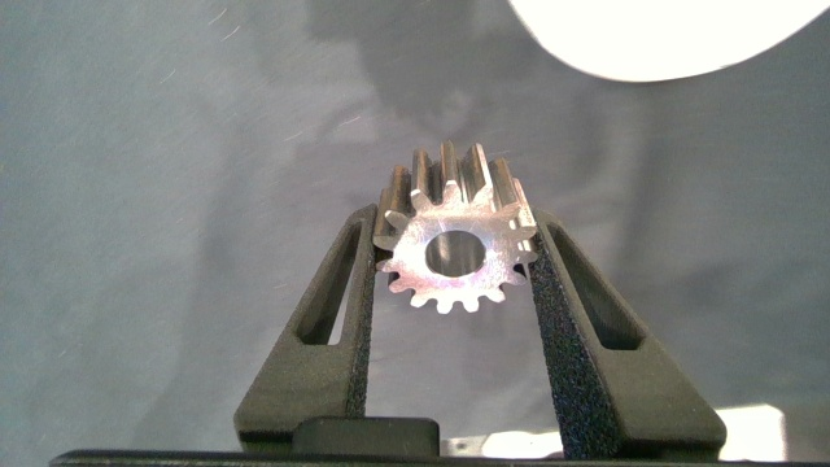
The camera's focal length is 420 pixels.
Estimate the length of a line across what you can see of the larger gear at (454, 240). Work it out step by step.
Physical size: about 4.2 cm
Edge pixels: (431, 161), (476, 310)
Apparent size = sqrt((476 - 431)^2 + (310 - 161)^2) = 156 px
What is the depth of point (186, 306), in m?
0.216
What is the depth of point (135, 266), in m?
0.203
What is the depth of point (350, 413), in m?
0.069
